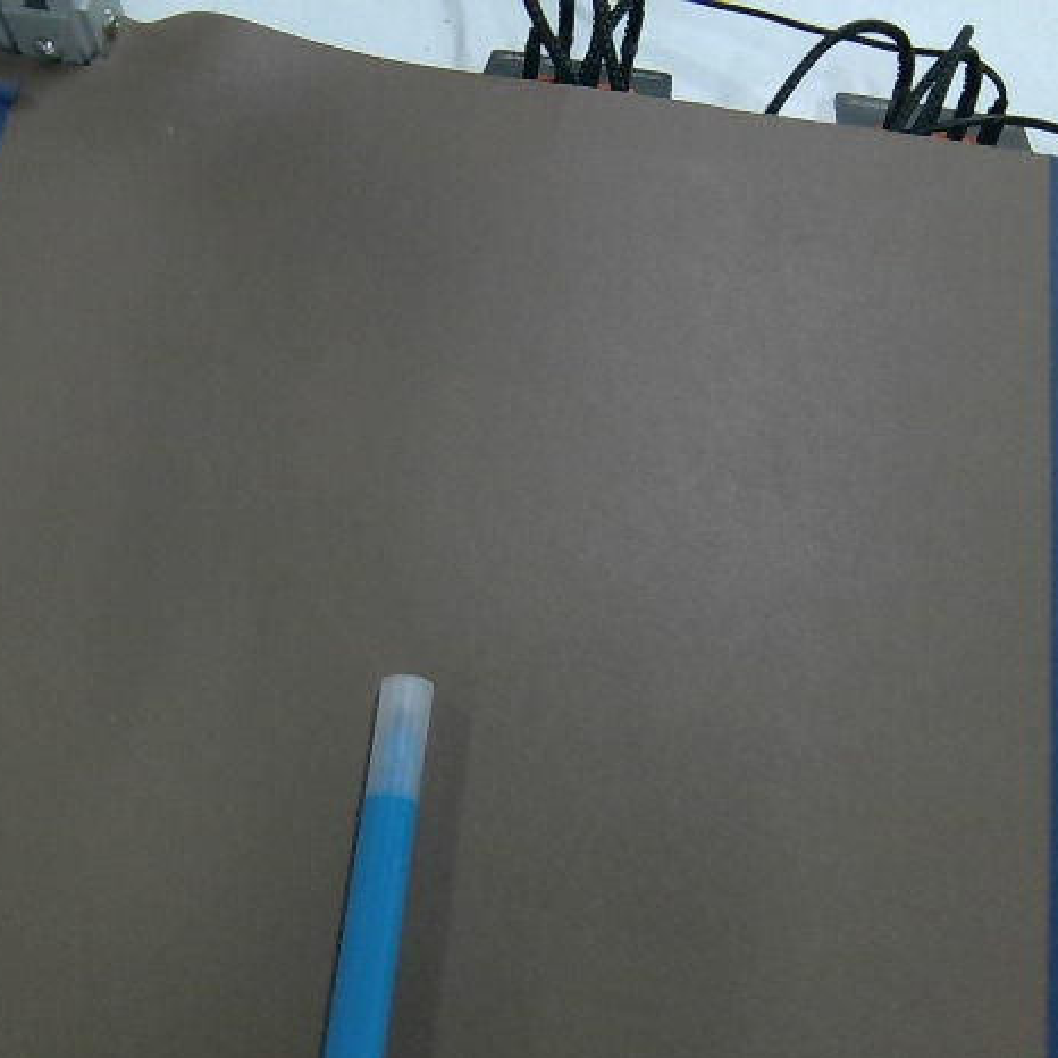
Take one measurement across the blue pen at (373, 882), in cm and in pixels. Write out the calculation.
Physical size ≈ 1.5 cm
Opposite edges: (351, 879), (405, 887)
Apparent size = √((405 - 351)² + (887 - 879)²) = 55 px
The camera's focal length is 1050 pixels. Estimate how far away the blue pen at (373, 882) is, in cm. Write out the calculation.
Distance = focal length · physical size / apparent size = 1050 · 1.5 / 55 = 28.6 cm
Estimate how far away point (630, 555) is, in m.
0.34
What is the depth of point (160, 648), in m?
0.32
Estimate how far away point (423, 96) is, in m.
0.41
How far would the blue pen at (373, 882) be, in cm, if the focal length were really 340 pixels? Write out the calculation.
Distance = focal length · physical size / apparent size = 340 · 1.5 / 55 = 9.3 cm
